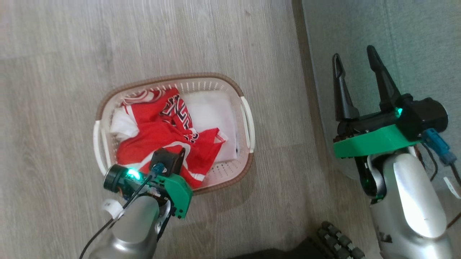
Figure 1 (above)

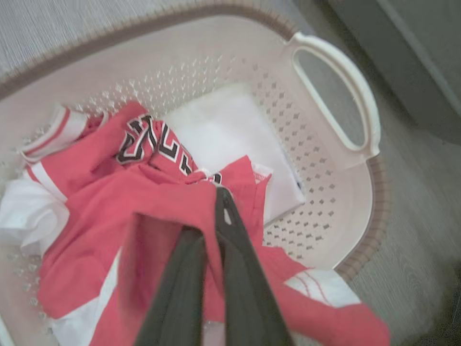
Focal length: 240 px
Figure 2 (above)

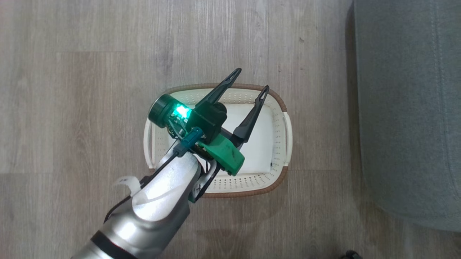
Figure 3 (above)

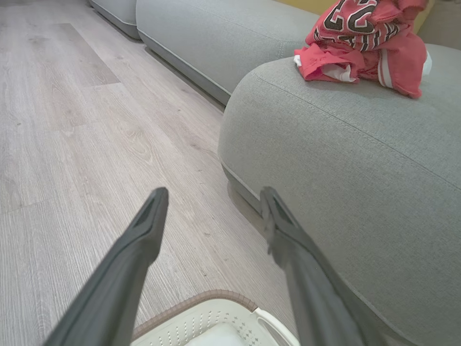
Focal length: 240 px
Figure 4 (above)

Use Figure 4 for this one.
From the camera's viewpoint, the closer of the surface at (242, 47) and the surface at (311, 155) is the surface at (311, 155).
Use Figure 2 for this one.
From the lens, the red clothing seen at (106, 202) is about 0.174 metres away.
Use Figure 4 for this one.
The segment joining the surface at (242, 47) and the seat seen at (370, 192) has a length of 0.640 metres.
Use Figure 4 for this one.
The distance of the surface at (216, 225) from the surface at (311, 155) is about 0.305 metres.
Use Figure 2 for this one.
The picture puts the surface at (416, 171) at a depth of 0.382 metres.
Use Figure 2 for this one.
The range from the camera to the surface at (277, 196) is 0.278 metres.
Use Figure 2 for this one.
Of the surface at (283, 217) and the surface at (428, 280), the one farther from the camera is the surface at (428, 280).
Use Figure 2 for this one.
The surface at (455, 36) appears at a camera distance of 0.228 metres.
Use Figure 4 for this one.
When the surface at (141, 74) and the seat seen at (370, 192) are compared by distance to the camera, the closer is the seat seen at (370, 192).
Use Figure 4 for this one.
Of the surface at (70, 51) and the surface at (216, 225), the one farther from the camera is the surface at (70, 51).
